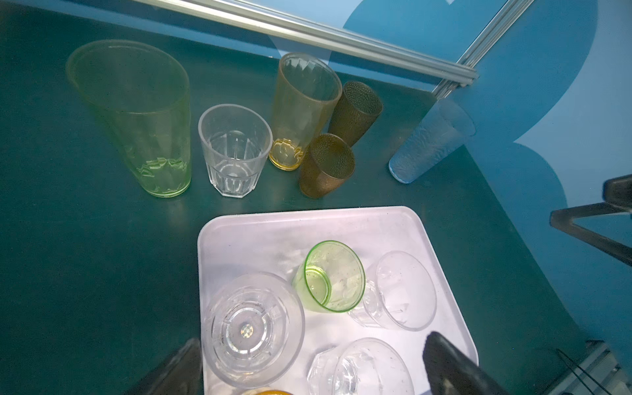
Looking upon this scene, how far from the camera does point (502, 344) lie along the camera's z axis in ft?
1.251

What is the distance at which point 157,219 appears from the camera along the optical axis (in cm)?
26.8

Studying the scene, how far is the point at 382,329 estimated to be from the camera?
0.313m

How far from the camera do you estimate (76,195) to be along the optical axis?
249 millimetres

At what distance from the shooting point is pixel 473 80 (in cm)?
61.9

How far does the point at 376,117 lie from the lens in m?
0.354

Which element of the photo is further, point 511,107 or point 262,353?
point 511,107

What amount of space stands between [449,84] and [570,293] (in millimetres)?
564

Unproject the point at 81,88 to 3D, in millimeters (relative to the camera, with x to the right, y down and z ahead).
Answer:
(-176, -87, 168)

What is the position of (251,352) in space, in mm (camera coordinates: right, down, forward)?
(-68, 149, 246)

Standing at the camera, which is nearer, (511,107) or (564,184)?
(564,184)

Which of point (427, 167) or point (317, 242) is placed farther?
point (427, 167)

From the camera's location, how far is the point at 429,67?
1.869 ft

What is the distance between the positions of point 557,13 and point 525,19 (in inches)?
2.18

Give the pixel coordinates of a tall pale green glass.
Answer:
[144, 119]

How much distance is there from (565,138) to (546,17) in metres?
0.254

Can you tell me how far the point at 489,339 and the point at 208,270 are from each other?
1.517 ft

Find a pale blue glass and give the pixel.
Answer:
(427,143)

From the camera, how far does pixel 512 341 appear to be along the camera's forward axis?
39.1 cm
